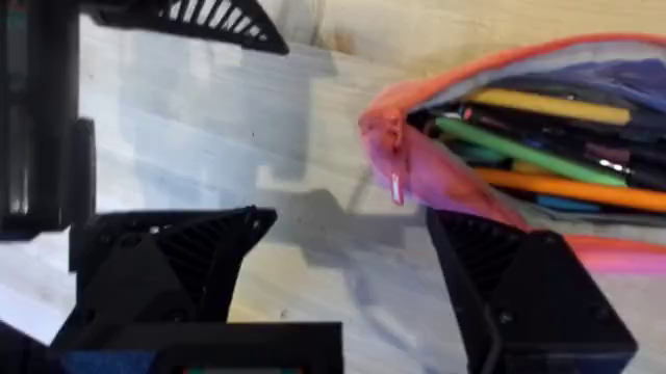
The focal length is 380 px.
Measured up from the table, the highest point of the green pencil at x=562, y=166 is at 5 cm.
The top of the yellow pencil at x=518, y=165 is 4 cm above the table.
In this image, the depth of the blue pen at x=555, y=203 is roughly 23 cm.
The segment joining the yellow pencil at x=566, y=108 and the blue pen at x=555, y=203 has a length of 6 cm.
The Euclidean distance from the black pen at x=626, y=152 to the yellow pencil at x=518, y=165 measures 6 cm.
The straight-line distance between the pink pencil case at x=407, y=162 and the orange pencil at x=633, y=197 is 13 cm.
